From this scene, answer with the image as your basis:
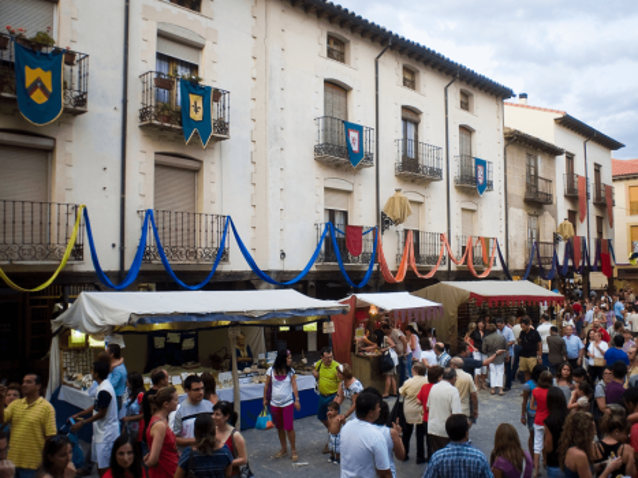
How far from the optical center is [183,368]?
462 inches

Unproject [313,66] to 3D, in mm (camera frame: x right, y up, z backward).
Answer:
(-150, 5045, -17291)

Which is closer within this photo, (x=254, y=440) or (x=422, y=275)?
(x=254, y=440)

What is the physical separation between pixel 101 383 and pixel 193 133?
751 cm

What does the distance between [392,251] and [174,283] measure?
774 cm

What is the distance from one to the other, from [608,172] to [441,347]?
1014 inches

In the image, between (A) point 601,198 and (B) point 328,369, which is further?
(A) point 601,198

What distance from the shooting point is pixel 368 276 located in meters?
16.4

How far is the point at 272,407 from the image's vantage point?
29.6 feet

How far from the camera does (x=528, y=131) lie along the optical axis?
28.9 metres

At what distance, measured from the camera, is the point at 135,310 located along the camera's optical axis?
971 centimetres

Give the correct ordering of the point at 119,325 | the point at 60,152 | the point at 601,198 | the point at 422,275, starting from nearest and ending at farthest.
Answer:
the point at 119,325
the point at 60,152
the point at 422,275
the point at 601,198

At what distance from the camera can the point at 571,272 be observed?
97.9ft

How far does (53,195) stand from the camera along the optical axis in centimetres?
1223

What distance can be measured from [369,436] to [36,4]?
37.5 feet

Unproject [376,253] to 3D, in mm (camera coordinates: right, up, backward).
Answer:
(1784, -445, -18234)

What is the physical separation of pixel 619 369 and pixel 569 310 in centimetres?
1655

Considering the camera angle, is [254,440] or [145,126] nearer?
[254,440]

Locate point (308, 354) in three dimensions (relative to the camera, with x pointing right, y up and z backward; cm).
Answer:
(-32, -350, -1794)

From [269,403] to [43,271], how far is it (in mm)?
5607

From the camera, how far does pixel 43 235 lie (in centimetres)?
1188

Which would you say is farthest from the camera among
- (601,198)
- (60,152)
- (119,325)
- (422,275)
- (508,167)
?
(601,198)

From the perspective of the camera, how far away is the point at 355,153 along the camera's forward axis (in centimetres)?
1748
